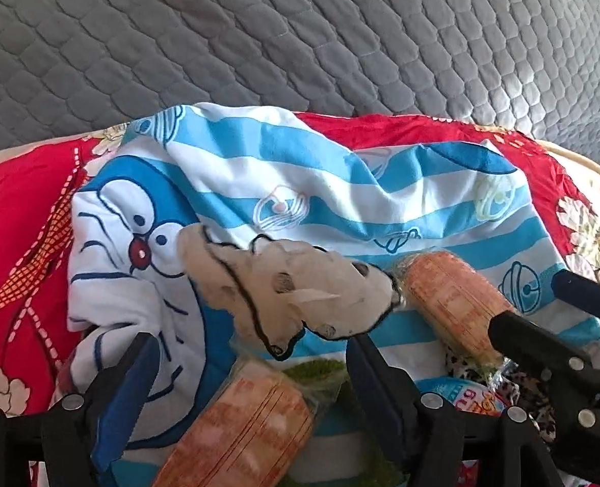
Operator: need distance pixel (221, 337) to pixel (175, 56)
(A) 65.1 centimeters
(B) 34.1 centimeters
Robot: B
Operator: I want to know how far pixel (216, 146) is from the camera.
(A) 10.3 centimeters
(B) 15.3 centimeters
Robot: B
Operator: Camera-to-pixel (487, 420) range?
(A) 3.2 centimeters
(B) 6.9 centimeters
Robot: B
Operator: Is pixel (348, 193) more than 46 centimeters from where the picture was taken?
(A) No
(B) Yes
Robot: A
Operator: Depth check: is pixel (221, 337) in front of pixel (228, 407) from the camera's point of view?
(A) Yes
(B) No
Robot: B
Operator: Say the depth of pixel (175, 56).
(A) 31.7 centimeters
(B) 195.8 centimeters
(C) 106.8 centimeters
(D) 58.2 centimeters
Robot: A
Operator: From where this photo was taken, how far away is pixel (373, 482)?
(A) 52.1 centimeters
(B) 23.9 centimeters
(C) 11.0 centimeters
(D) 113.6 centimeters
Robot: C
